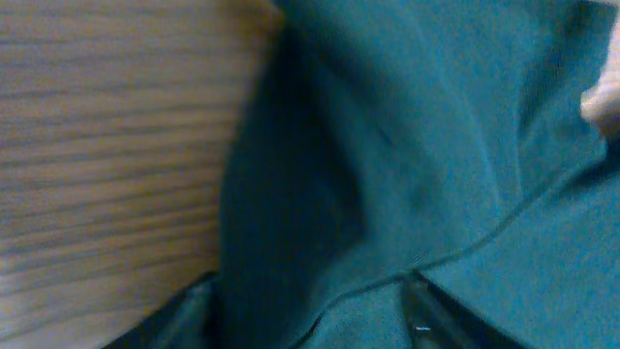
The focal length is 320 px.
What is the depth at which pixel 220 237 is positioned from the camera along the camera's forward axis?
0.10 m

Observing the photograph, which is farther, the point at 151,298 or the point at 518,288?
the point at 518,288

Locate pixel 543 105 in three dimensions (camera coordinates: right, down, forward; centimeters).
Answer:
(9.8, -3.0, 13.2)

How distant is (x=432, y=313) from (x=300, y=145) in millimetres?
58

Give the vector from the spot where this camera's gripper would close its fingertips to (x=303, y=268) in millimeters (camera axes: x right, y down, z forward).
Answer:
(-2, -3, 8)

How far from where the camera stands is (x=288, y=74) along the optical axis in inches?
3.74

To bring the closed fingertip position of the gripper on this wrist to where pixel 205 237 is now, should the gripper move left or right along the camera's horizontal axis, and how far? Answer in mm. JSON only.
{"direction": "left", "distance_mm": 31}

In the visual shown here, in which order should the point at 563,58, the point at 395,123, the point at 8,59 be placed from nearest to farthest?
1. the point at 8,59
2. the point at 395,123
3. the point at 563,58

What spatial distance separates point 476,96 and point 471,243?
0.196 ft

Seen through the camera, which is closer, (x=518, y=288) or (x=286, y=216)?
(x=286, y=216)

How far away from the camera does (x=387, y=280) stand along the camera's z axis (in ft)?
0.38

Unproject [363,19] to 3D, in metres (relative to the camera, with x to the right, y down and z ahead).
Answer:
(0.016, -0.047, 0.095)

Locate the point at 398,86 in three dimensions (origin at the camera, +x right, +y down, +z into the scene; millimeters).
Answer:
(28, -29, 103)

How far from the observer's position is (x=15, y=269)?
0.260 ft

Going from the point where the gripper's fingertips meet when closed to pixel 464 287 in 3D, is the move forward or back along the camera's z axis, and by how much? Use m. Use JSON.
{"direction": "forward", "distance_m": 0.038}

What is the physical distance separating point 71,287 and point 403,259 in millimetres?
105

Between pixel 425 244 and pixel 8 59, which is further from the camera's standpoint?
pixel 425 244

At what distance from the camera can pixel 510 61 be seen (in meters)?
0.12

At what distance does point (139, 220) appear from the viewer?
3.48 inches

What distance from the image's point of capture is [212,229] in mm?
96

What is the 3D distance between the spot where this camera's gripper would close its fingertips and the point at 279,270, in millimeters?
12

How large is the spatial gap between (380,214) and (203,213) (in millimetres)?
59

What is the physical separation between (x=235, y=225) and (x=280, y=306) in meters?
0.03

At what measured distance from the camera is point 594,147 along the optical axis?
146 millimetres

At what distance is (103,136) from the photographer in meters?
0.08

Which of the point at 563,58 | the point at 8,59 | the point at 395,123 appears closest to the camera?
the point at 8,59

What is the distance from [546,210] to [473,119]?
0.216 feet
